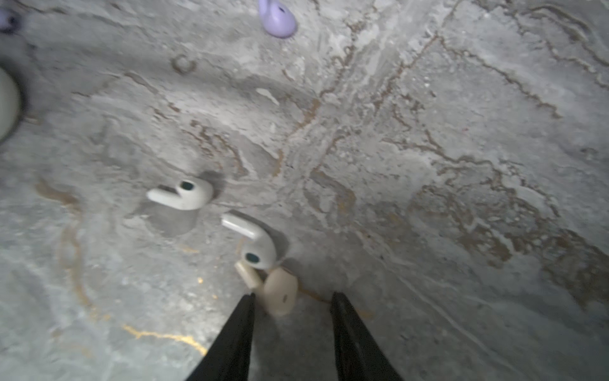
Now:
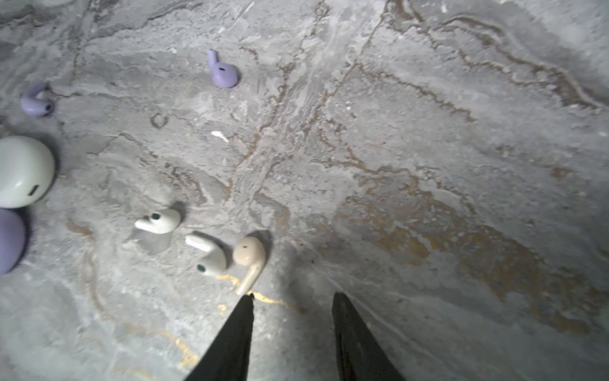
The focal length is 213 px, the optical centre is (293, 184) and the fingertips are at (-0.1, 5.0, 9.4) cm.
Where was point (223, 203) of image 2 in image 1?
[270, 179]
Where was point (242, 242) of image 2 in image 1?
[293, 228]
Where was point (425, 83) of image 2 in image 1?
[511, 70]
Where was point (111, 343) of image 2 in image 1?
[104, 351]
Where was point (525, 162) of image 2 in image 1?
[608, 168]
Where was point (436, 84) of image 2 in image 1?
[522, 73]
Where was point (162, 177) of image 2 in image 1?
[185, 138]
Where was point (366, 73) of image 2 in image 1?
[448, 49]
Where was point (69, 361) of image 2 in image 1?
[36, 375]
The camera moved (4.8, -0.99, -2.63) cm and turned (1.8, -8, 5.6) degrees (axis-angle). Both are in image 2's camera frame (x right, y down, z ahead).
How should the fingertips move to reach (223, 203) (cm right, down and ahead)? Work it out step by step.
In image 1: (270, 179)
Lens distortion: small
Without the rotation = (270, 179) rotated by (-1.8, 8, -5.6) degrees = (300, 187)
Disparity in x = 300 − 223 = 77 px
Pixels from centre = 300 − 293 = 7 px
Depth = (focal length × move right − pixels from centre × move ahead) / disparity = (213 × 4.8 − 7 × (-2.63)) / 77 = (1022.4 − (-18.41)) / 77 = 1040.81 / 77 = 13.5 cm
Right of the camera = (x − centre x) × depth / focal length = (223 − 293) × 13.5 / 213 = -4.4 cm
Down from the camera = (y − centre y) × depth / focal length = (203 − 184) × 13.5 / 213 = 1.2 cm
From the fingertips = (right, down, depth) − fingertips = (-4.4, 1.2, 13.5) − (-0.1, 5.0, 9.4) = (-4.3, -3.8, 4.1) cm
Between the fingers? no
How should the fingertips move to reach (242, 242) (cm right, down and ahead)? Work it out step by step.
In image 1: (293, 228)
Lens distortion: small
Without the rotation = (293, 228) rotated by (-1.8, 8, -5.6) degrees = (328, 234)
Disparity in x = 328 − 242 = 86 px
Pixels from centre = 328 − 293 = 35 px
Depth = (focal length × move right − pixels from centre × move ahead) / disparity = (213 × 4.8 − 35 × (-2.63)) / 86 = (1022.4 − (-92.05)) / 86 = 1114.45 / 86 = 13.0 cm
Right of the camera ≈ -3.1 cm
Down from the camera ≈ 3.3 cm
From the fingertips = (right, down, depth) − fingertips = (-3.1, 3.3, 13.0) − (-0.1, 5.0, 9.4) = (-3.0, -1.7, 3.6) cm
Between the fingers? no
